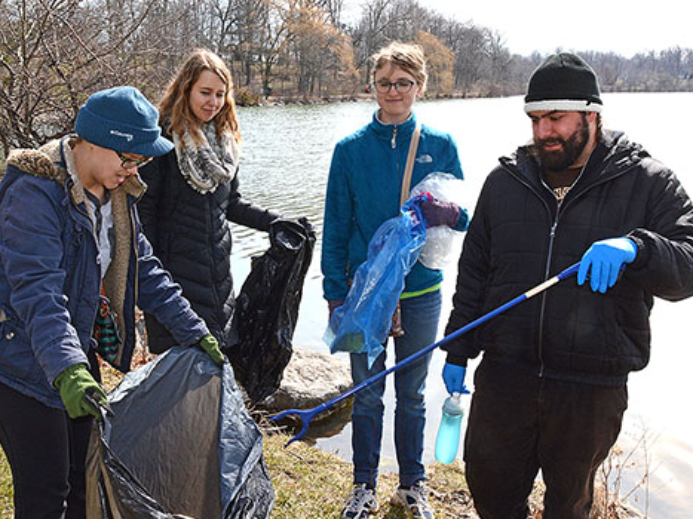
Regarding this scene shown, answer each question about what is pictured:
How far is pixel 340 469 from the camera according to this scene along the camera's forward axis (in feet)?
12.6

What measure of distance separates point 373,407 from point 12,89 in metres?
6.10

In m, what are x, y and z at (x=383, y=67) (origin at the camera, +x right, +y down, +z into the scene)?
(0.15, -0.80, 2.95)

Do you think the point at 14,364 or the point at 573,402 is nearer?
the point at 14,364

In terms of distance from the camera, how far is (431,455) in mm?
5121

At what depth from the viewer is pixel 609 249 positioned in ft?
6.74

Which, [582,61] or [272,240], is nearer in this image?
[582,61]

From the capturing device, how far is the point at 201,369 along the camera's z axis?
2225 mm

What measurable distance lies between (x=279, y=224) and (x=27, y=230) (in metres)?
1.52

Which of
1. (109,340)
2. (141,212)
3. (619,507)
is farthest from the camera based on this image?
(619,507)

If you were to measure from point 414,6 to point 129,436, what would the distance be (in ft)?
221

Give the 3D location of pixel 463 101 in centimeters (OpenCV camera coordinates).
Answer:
(833, -1126, 5073)

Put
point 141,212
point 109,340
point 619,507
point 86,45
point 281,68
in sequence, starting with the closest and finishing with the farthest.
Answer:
point 109,340
point 141,212
point 619,507
point 86,45
point 281,68

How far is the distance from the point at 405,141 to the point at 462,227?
437mm

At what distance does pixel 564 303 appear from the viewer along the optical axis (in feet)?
7.41

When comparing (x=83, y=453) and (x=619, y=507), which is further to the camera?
(x=619, y=507)

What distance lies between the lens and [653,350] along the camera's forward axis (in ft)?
25.4

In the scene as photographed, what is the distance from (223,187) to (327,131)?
21436mm

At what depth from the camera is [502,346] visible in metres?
2.40

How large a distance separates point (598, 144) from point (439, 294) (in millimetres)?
1021

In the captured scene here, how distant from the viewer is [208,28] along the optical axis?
42463 mm

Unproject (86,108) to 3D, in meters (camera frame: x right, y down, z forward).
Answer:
(-0.74, -0.43, 1.98)

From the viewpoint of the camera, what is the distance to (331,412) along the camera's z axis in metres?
5.72
